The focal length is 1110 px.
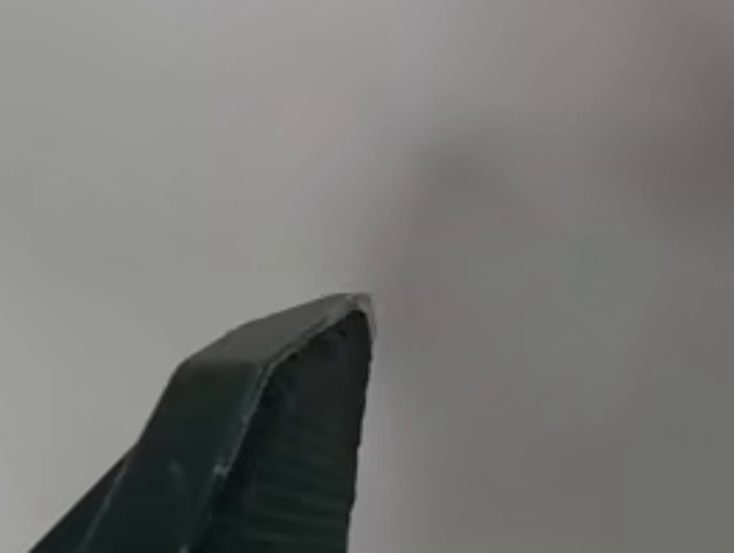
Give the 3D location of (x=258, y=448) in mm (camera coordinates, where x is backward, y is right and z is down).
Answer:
(-75, -7, 11)

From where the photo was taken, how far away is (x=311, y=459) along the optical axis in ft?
0.28

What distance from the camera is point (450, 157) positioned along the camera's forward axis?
120 mm

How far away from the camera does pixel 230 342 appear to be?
0.09m

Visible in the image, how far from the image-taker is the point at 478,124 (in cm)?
12.1

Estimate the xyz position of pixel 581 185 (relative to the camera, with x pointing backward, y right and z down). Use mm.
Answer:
(-118, 23, -10)

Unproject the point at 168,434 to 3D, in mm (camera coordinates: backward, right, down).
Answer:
(-74, -12, 10)

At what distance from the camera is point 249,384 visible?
0.254 feet

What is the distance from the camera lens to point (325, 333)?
91 mm

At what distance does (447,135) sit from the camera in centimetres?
12.1

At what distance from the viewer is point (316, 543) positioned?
0.09 metres

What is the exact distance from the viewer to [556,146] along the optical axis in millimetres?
120
